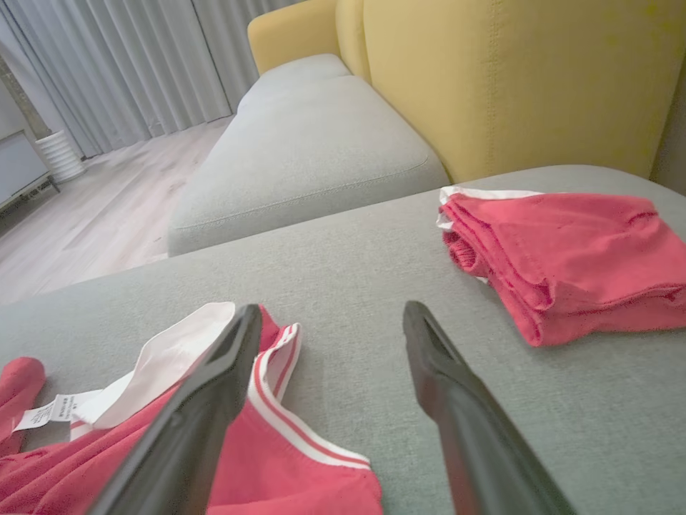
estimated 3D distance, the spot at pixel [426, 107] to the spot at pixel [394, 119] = 10.0 cm
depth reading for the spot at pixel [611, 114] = 53.9 cm
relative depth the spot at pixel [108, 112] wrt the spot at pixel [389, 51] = 240.8 cm
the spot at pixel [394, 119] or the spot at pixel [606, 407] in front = the spot at pixel [606, 407]
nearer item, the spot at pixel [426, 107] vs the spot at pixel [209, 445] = the spot at pixel [209, 445]
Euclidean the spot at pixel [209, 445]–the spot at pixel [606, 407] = 22.6 cm
